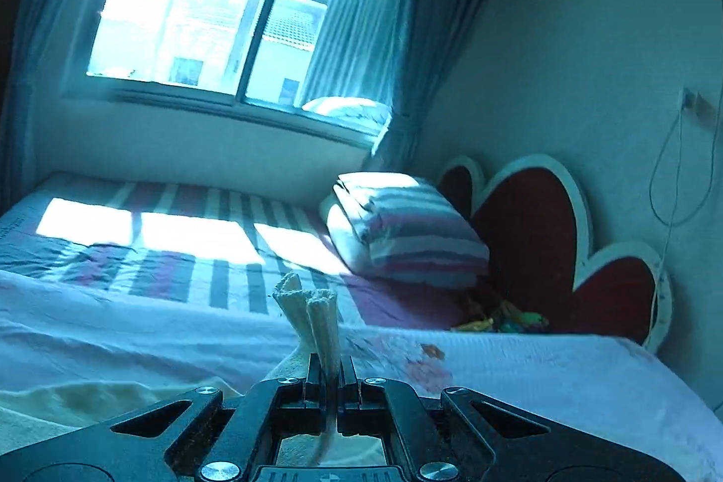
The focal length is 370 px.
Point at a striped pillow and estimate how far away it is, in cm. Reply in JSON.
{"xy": [417, 239], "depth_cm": 121.3}
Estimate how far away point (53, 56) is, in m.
1.051
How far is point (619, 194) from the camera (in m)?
0.978
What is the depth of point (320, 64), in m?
1.567
